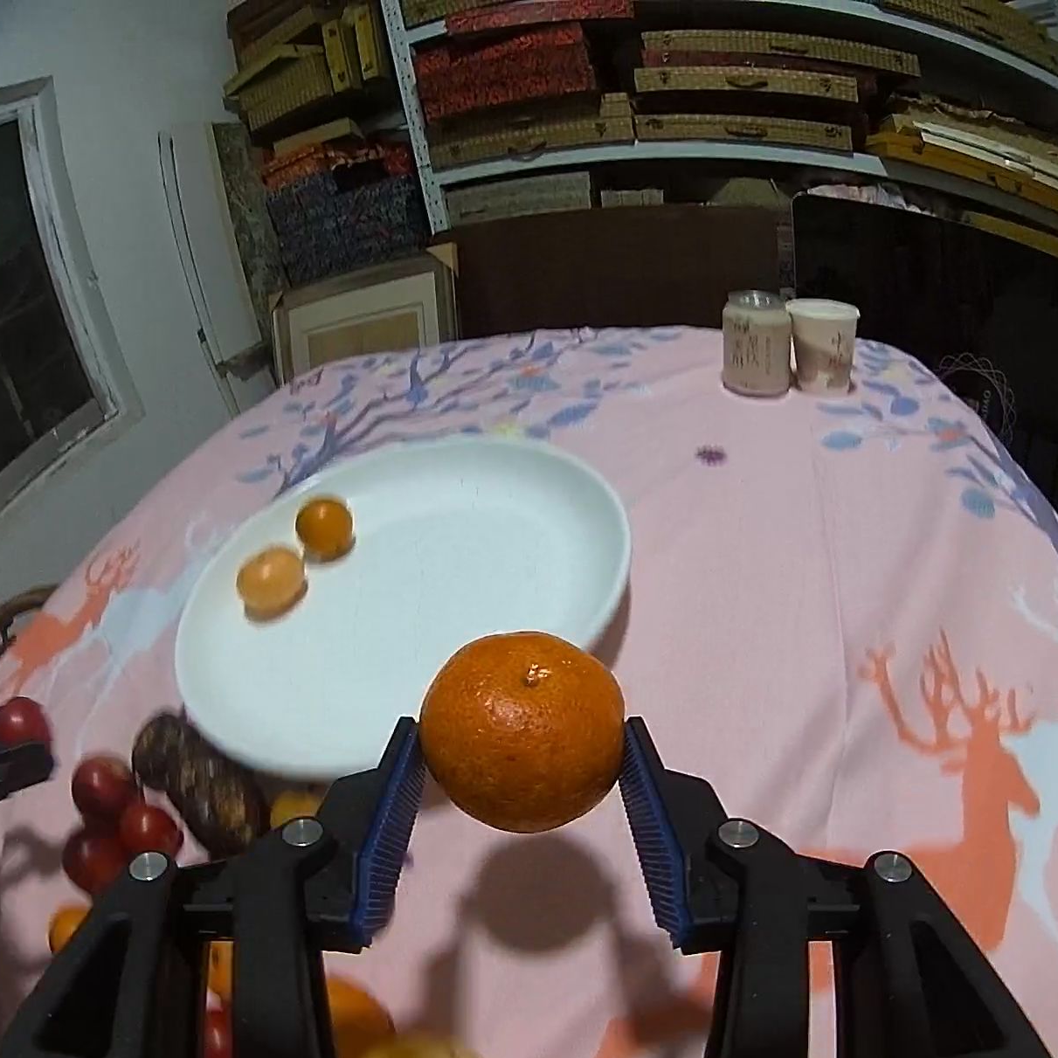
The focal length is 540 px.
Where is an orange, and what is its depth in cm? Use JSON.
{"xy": [522, 730], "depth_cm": 10.0}
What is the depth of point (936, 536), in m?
0.26
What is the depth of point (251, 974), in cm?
4.4
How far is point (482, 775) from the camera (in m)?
0.10
